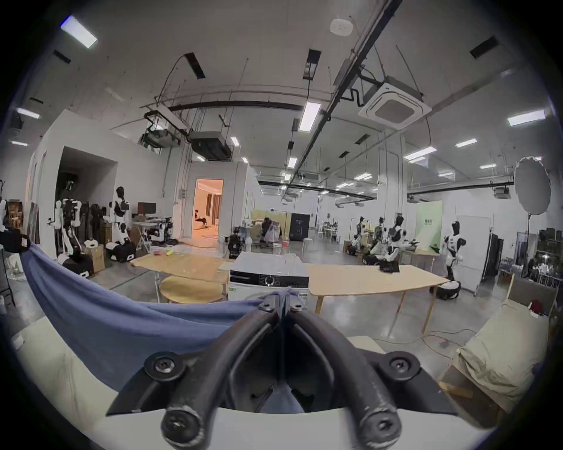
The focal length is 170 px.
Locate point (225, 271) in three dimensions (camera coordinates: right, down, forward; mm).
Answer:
(-480, 394, 1343)

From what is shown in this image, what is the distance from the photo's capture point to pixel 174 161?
4.916m

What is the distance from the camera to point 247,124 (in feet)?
21.074

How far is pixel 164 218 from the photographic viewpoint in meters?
4.807

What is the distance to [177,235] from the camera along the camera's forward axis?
213.50 inches

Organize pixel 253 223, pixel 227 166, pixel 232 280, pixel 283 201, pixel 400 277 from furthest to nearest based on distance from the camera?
pixel 283 201, pixel 253 223, pixel 227 166, pixel 400 277, pixel 232 280

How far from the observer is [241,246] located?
8.265ft

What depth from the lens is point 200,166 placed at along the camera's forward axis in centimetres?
575.1

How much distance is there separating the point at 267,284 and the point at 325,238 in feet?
22.541

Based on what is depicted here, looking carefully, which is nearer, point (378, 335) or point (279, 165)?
point (378, 335)

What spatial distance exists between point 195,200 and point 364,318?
6.438m

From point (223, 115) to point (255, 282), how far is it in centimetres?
698.0

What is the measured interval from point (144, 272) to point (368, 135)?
8.810 metres

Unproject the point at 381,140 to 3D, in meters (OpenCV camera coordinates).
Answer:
(3.483, -2.945, 4.618)

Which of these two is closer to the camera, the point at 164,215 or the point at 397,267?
the point at 397,267

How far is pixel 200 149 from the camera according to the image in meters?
4.621

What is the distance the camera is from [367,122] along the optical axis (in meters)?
5.061

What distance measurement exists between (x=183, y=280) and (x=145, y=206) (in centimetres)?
401.7

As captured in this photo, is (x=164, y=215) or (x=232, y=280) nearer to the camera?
(x=232, y=280)

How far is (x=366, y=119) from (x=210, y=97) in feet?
18.079

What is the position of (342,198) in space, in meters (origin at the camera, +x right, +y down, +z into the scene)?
(2.993, -1.289, 7.745)

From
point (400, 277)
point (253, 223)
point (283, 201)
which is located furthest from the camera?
point (283, 201)

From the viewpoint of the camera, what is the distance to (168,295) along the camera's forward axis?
4.002 feet
